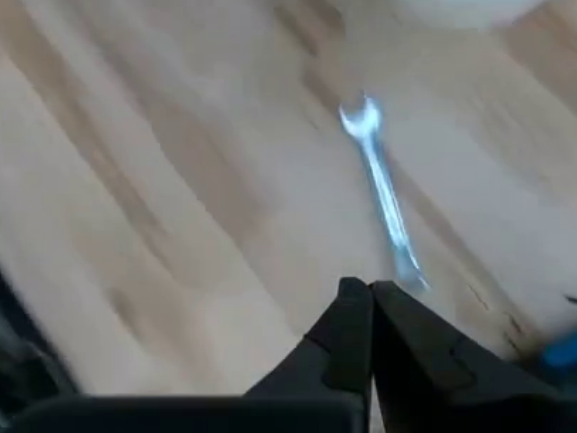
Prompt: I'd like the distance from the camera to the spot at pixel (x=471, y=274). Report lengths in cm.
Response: I'd say 22.0 cm.

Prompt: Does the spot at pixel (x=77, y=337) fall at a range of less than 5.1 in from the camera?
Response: no

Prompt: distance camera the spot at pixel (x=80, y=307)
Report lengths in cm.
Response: Looks like 29.8 cm.

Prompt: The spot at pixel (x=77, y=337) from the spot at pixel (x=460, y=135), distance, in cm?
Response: About 25.7 cm.

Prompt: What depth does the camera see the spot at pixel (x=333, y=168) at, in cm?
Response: 24.6 cm.

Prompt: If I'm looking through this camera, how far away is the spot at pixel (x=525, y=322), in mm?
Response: Close to 211 mm.

